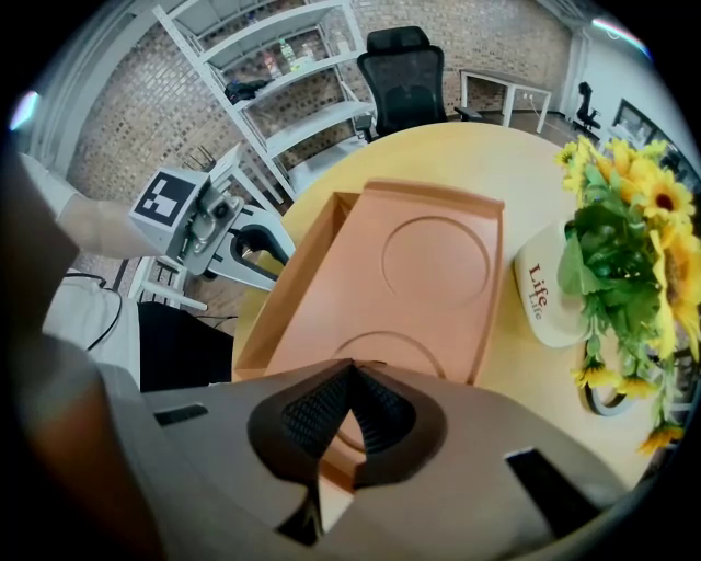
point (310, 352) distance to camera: 10.6 cm
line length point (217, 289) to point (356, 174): 175.3 cm
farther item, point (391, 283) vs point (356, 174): point (356, 174)
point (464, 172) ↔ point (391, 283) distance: 25.9 cm
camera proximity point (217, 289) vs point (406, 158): point (406, 158)
